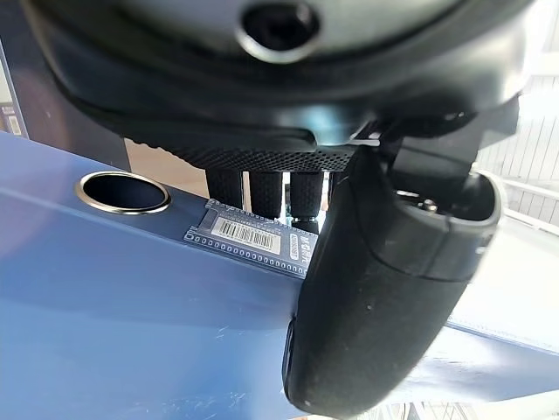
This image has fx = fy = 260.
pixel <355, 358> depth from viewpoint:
3.2 in
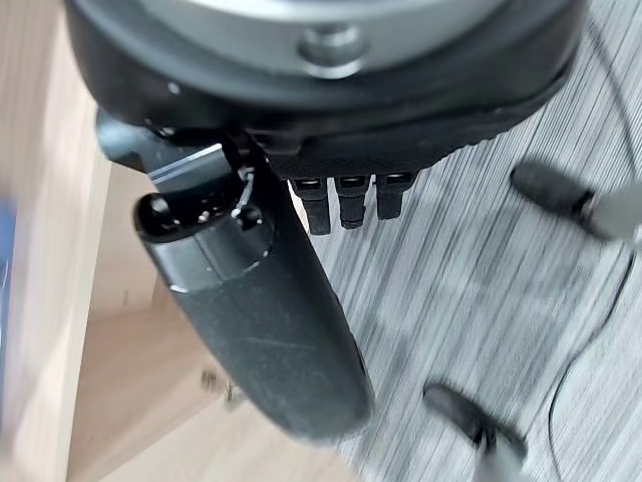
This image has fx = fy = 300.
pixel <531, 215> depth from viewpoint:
20.9 in
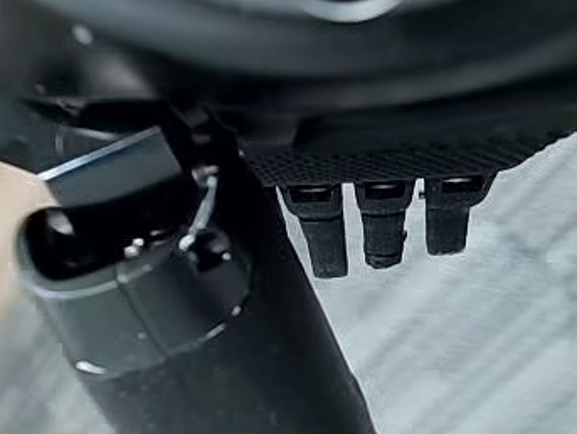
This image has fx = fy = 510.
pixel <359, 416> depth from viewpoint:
3.2 in
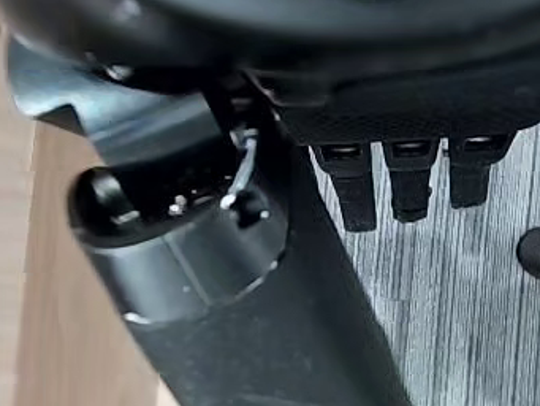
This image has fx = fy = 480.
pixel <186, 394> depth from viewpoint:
2.8 in
